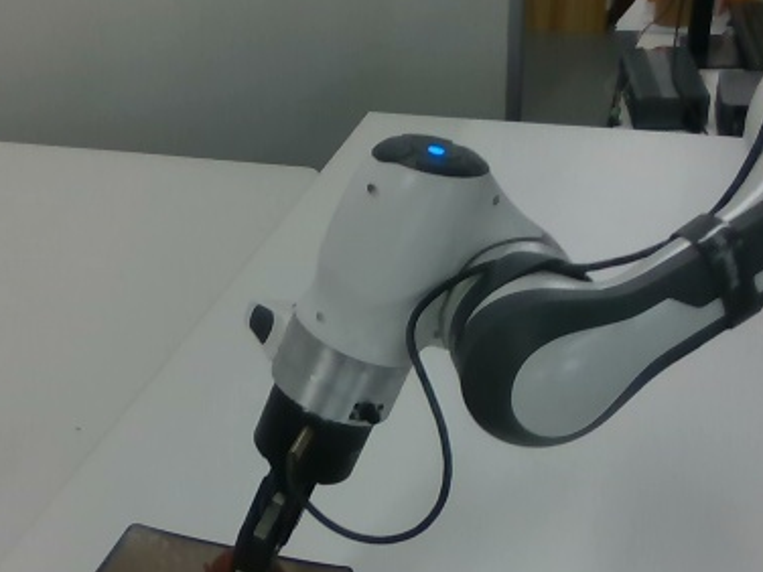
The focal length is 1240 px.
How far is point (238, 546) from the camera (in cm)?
84.8
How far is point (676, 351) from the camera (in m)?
0.725
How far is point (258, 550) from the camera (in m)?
0.841
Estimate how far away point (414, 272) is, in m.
0.750
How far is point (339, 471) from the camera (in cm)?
83.8
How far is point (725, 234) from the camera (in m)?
0.703
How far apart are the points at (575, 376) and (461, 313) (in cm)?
9.1
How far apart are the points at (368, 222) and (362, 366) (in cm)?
9.2
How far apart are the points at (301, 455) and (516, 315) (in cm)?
18.6
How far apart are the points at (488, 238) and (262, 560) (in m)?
0.264
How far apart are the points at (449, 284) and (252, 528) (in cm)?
20.8
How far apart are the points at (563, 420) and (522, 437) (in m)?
0.028
